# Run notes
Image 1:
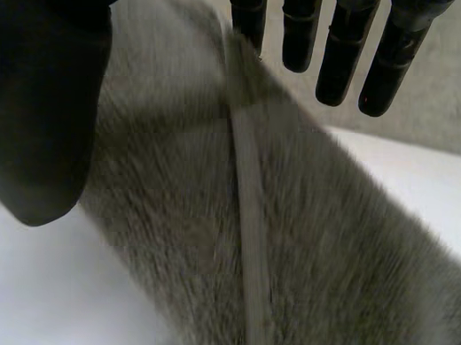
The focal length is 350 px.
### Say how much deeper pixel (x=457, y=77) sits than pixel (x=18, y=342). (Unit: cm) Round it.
Roughly 23 cm.

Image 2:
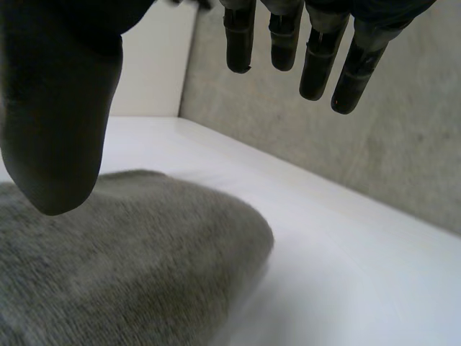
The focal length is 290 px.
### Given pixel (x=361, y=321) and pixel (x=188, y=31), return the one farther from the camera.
Pixel (x=188, y=31).

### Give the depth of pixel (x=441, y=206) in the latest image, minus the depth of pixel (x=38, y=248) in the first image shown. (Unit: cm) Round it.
11 cm.

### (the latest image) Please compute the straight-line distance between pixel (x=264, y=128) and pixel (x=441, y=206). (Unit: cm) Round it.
Roughly 42 cm.

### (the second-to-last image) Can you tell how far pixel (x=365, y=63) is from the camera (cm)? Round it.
Roughly 62 cm.

